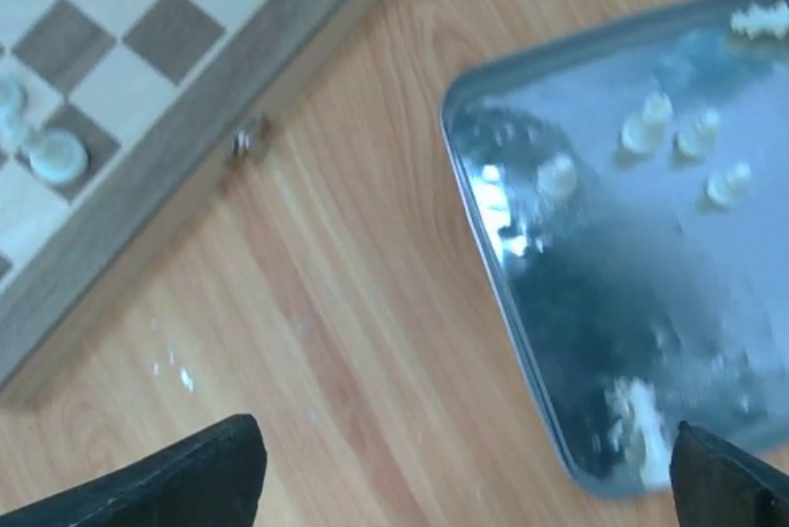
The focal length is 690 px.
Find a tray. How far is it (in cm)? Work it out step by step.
Pixel: (733, 315)
Opposite edges: (632, 16), (786, 440)
Apparent size = √((786 - 632)² + (440 - 16)²) = 451 px
Real size ≈ 19.3 cm
Distance = focal length · real size / apparent size = 690 · 19.3 / 451 = 29.5 cm
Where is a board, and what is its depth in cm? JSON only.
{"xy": [160, 58], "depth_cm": 27.0}
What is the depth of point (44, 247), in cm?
26.0
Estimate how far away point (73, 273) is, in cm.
26.0
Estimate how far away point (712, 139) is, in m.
0.299
